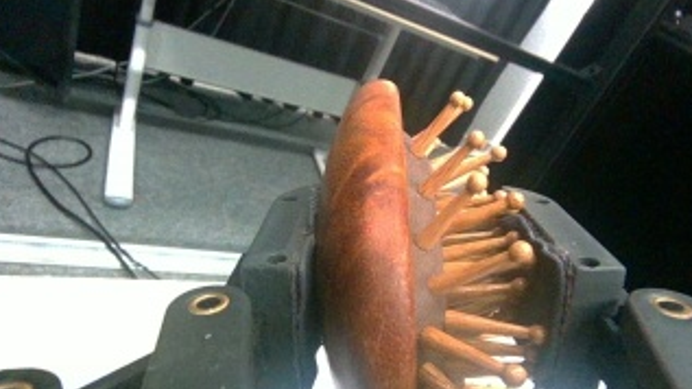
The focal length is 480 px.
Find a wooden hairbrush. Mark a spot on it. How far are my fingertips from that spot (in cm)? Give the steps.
Where the fingertips would meet: pixel (407, 241), depth ~ 11.4 cm
Wooden hairbrush: pixel (396, 337), depth ~ 7.4 cm
Forward = object depth - fingertip depth = 7.4 - 11.4 = -4.0 cm
Right of the fingertips ~ -0.5 cm
Down from the fingertips ~ 1.2 cm
Straight-line distance = sqrt(forward**2 + right**2 + down**2) = sqrt((-4.0)**2 + (-0.5)**2 + 1.2**2) = 4.2 cm
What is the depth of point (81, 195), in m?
1.29
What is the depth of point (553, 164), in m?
1.34
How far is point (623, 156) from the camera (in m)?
1.26
